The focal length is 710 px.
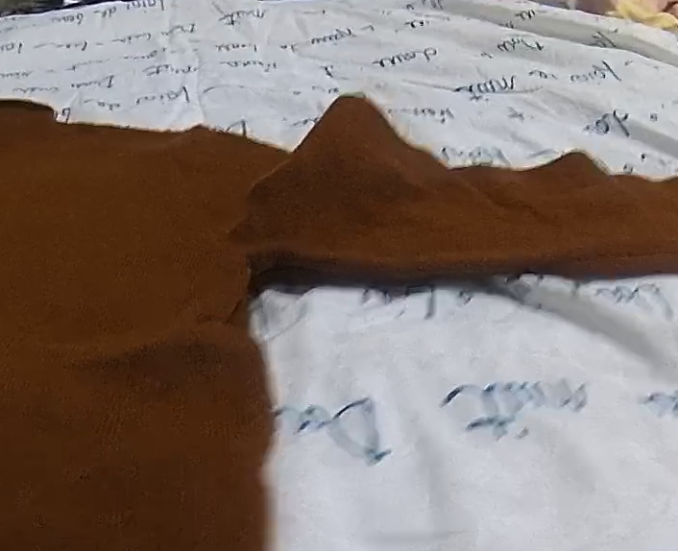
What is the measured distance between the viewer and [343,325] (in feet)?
0.768

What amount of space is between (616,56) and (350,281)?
42.3 centimetres

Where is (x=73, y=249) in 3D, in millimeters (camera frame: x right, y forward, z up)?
(-105, 274, 13)

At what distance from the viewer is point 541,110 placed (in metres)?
0.435

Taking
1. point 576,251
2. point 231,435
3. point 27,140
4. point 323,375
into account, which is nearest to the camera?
point 231,435

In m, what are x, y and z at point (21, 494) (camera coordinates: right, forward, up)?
(-0.078, 0.158, -0.053)

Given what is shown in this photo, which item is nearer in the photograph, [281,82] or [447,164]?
[447,164]

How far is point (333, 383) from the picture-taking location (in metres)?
0.208

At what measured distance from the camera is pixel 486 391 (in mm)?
205

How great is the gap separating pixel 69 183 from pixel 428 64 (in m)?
0.293

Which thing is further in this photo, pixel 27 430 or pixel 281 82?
pixel 281 82

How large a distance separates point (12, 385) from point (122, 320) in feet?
0.147

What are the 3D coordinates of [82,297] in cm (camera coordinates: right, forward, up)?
(-8.9, 24.1, -0.6)

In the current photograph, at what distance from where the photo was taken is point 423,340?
22.7cm

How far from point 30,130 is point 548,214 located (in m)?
0.295

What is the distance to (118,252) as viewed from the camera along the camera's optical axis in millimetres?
270

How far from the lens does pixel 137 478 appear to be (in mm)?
164

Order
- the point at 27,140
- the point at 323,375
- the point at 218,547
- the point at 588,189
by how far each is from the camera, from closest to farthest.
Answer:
1. the point at 218,547
2. the point at 323,375
3. the point at 588,189
4. the point at 27,140

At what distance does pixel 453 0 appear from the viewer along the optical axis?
71.9 cm

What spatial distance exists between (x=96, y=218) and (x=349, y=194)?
107 millimetres

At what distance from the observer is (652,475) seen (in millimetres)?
175

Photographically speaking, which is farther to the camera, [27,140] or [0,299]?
[27,140]

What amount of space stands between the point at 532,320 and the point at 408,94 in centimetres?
25.4
